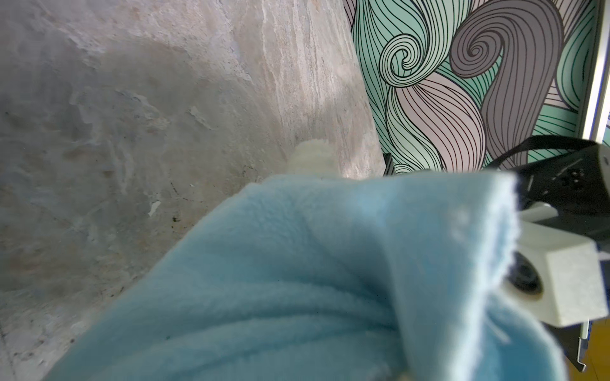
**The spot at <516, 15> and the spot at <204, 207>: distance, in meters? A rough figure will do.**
I'd say 0.66 m.

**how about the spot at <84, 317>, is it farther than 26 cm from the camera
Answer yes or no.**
No

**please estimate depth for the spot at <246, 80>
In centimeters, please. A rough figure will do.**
23 cm.

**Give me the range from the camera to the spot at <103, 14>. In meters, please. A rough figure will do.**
I'd say 0.14 m.

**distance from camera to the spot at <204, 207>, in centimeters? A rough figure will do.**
Its depth is about 18 cm.

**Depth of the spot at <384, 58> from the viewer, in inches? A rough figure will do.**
The camera is 22 in from the spot at <384, 58>.

